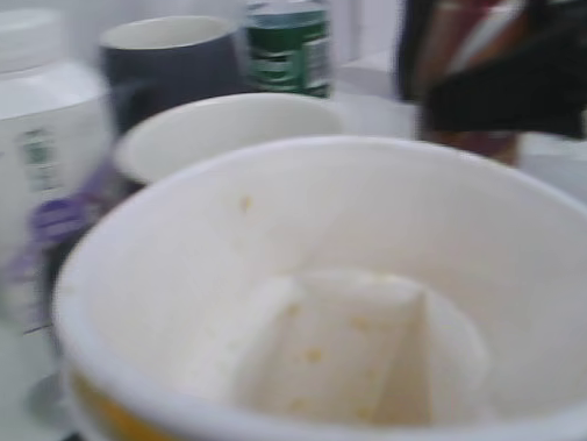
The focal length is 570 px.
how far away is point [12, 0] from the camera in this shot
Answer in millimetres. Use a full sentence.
Point [12, 0] lies at roughly 352 mm from the camera.
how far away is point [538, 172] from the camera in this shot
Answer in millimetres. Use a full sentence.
Point [538, 172] lies at roughly 326 mm from the camera.
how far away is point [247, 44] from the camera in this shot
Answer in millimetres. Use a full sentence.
Point [247, 44] lies at roughly 373 mm from the camera.
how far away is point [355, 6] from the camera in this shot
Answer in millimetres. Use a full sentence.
Point [355, 6] lies at roughly 522 mm from the camera.
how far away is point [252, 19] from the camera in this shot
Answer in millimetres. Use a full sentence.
Point [252, 19] lies at roughly 363 mm from the camera.
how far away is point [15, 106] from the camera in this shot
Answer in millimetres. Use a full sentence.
Point [15, 106] lies at roughly 207 mm from the camera.
